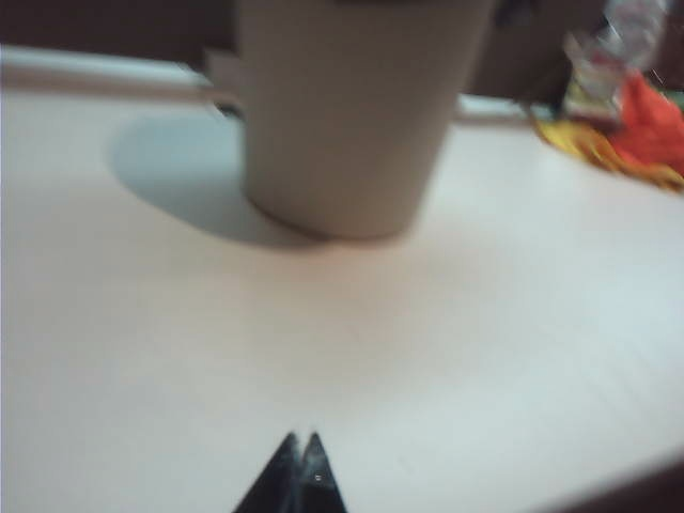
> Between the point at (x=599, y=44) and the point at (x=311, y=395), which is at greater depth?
the point at (x=599, y=44)
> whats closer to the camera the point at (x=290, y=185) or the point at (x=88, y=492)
the point at (x=88, y=492)
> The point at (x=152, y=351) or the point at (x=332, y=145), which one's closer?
the point at (x=152, y=351)
